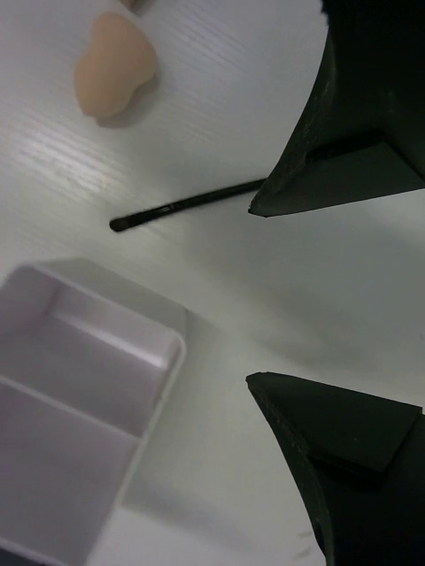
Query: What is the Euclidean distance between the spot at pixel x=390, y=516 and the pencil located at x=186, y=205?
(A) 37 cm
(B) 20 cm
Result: B
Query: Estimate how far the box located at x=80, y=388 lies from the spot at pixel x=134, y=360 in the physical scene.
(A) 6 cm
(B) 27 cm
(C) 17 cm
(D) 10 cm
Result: A
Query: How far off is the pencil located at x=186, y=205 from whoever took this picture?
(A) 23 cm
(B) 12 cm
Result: A
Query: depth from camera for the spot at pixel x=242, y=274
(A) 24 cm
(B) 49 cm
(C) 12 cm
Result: A
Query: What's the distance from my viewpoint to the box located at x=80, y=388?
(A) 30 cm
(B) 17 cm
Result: B
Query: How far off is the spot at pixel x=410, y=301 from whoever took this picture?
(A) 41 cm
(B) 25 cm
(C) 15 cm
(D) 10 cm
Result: B
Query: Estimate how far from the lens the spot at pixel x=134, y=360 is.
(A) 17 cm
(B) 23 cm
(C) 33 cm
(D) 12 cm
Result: B
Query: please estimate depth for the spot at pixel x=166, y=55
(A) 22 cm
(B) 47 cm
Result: A
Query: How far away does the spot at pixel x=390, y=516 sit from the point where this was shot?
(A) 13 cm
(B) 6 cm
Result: B
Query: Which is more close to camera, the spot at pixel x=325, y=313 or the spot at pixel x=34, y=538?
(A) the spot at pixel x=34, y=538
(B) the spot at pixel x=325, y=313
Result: A
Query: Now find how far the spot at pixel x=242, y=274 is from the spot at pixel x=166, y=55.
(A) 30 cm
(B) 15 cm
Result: B
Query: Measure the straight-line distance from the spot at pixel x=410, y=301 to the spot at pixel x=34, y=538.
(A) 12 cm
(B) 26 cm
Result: B
